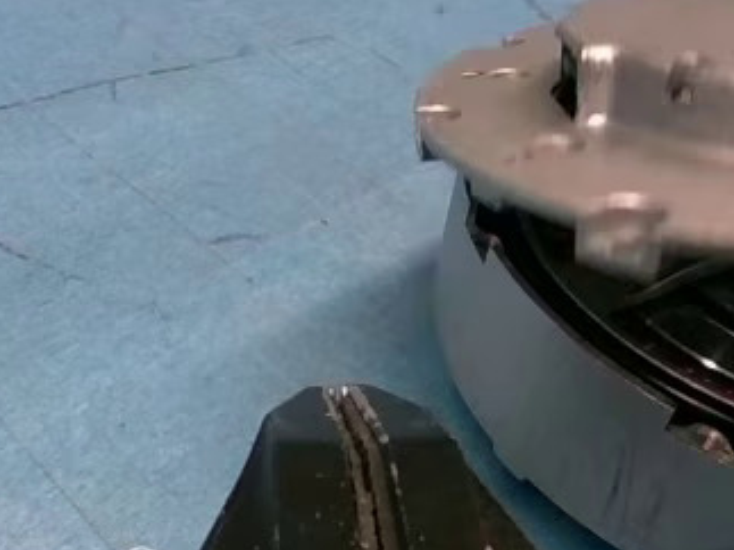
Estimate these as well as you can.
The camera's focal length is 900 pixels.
Which is nearer in depth, the surface at (x=342, y=353) or the motor housing at (x=673, y=476)?
A) the motor housing at (x=673, y=476)
B) the surface at (x=342, y=353)
-> A
How far from the camera would you say the surface at (x=630, y=192) is?
A) 9 centimeters
B) 18 centimeters
-> A
The surface at (x=382, y=273) to the motor housing at (x=673, y=476), how far?
A) 6 centimeters
B) 10 centimeters
-> A
Find which of the surface at (x=192, y=364) and the surface at (x=603, y=532) lies farther from the camera.
A) the surface at (x=192, y=364)
B) the surface at (x=603, y=532)
-> A
Find the depth of the surface at (x=382, y=273).
A) 28 centimeters
B) 5 centimeters
C) 8 centimeters
D) 15 centimeters
-> D
What's the depth of the surface at (x=107, y=521) in this frame?
A) 11 centimeters
B) 5 centimeters
-> A
What's the camera depth reading for the surface at (x=44, y=301)?
A) 23 centimeters
B) 14 centimeters
-> B
